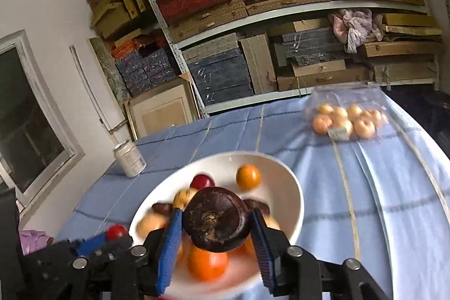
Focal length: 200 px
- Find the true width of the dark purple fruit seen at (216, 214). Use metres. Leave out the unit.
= 0.036
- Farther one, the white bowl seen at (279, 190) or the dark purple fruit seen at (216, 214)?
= white bowl
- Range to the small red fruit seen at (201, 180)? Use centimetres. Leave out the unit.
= 31.0
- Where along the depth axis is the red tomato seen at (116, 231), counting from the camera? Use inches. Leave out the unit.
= 8.0
